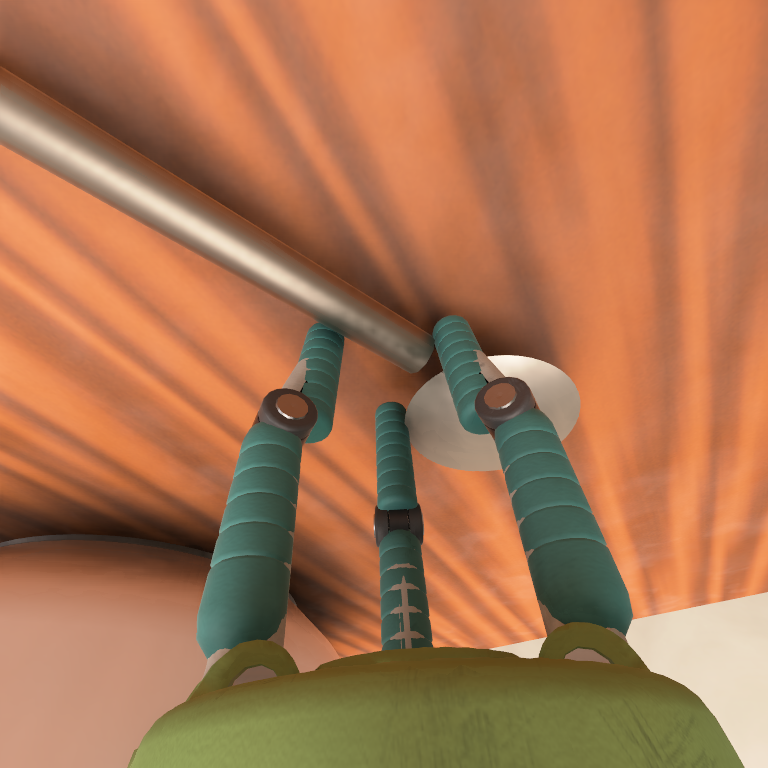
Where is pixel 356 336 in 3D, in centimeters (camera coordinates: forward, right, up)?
(11.6, -0.9, 1.6)

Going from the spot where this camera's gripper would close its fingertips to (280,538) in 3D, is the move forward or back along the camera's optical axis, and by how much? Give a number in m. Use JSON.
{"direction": "back", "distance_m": 0.067}

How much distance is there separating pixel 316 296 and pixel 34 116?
2.88 inches

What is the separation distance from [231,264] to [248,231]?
1.0cm

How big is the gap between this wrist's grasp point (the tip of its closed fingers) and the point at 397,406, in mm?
22

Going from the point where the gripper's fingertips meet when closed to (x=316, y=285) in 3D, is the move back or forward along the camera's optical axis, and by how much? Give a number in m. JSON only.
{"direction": "back", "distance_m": 0.024}

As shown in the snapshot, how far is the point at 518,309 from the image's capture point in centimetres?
14.3

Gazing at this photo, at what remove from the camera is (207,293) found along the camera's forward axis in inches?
5.27

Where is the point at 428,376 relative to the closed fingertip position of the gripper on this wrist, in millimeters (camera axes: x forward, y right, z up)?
(33, 18, 2)

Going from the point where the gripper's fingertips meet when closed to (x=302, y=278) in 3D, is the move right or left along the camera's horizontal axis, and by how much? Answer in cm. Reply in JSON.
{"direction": "left", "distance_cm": 2.7}

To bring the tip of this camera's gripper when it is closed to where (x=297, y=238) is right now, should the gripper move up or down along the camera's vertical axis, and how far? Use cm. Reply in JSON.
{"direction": "up", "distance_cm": 5.0}

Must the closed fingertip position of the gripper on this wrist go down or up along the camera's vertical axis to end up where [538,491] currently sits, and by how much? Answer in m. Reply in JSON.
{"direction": "down", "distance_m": 0.021}

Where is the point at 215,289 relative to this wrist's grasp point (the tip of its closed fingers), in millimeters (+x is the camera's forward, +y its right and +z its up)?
(3, -66, 35)

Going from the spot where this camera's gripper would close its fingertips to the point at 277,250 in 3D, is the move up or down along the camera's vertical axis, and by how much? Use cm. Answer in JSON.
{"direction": "up", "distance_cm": 3.8}

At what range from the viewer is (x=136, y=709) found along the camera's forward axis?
0.15 metres

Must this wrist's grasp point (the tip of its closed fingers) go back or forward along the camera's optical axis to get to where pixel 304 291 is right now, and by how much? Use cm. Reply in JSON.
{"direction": "back", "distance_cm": 2.5}

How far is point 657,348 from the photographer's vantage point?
0.16 metres

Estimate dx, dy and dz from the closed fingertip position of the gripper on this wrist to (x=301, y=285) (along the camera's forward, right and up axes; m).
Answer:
(-0.025, -0.027, 0.028)

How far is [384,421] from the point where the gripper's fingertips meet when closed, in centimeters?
2.1
